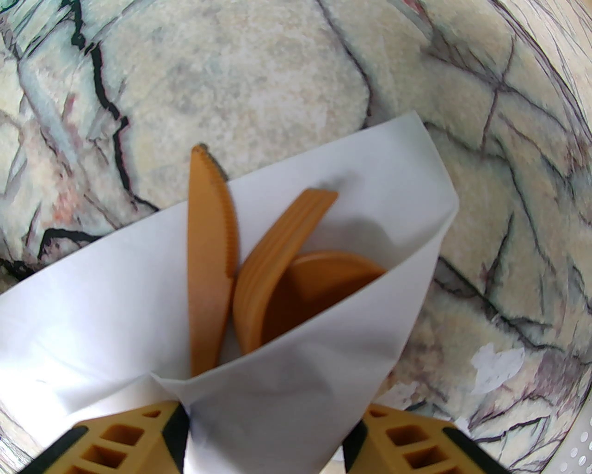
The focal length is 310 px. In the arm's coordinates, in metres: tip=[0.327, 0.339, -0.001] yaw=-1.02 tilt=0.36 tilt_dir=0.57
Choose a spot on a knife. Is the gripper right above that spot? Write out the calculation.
Knife: pixel (212, 229)
Spot straight below the gripper: (273, 394)
Error right in the image ≈ -0.016 m
Error up in the image ≈ 0.052 m
Image right, in the arm's axes = (cos(yaw), sin(yaw)) = (cos(-1.02), sin(-1.02)) = (0.523, -0.852)
Image up, in the arm's axes = (-sin(yaw), cos(yaw)) = (0.852, 0.523)
Move = error right * image right + error up * image up = -0.016 * (0.523, -0.852) + 0.052 * (0.852, 0.523) = (0.036, 0.041) m
New position = tip + move = (0.327, 0.339) + (0.036, 0.041) = (0.363, 0.380) m
Distance to move = sqrt(0.036^2 + 0.041^2) = 0.055 m
Lined up (within 0.02 m)? 0.055 >= 0.02, so no
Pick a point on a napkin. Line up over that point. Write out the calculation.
Napkin: pixel (95, 341)
Spot straight below the gripper: (273, 394)
Error right in the image ≈ -0.060 m
Error up in the image ≈ 0.015 m
Image right, in the arm's axes = (cos(yaw), sin(yaw)) = (cos(-1.02), sin(-1.02)) = (0.523, -0.852)
Image up, in the arm's axes = (-sin(yaw), cos(yaw)) = (0.852, 0.523)
Move = error right * image right + error up * image up = -0.060 * (0.523, -0.852) + 0.015 * (0.852, 0.523) = (-0.019, 0.059) m
New position = tip + move = (0.327, 0.339) + (-0.019, 0.059) = (0.308, 0.398) m
Distance to move = sqrt((-0.019)^2 + 0.059^2) = 0.062 m
Lined up before the move (within 0.02 m)? 0.062 >= 0.02, so no
